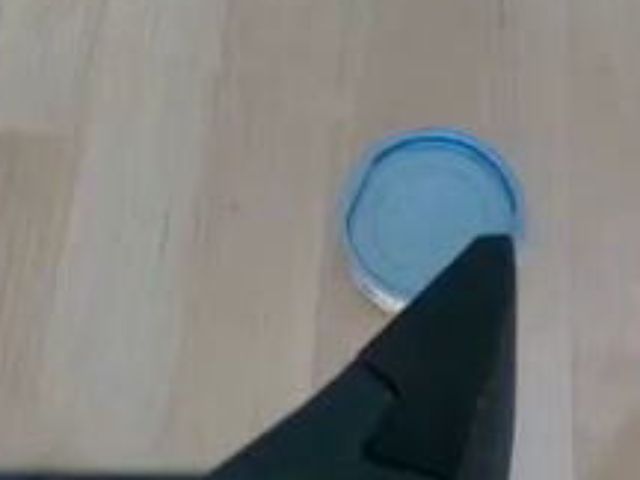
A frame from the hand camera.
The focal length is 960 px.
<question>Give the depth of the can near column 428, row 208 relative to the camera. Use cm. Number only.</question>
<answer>33.6</answer>
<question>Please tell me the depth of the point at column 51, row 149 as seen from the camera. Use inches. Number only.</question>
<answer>15.1</answer>
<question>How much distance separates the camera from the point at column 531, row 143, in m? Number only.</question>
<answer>0.368</answer>
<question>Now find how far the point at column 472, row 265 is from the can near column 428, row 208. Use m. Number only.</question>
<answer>0.241</answer>
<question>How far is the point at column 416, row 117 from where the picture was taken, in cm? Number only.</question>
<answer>37.5</answer>
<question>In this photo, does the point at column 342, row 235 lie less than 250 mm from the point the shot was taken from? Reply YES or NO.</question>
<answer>NO</answer>
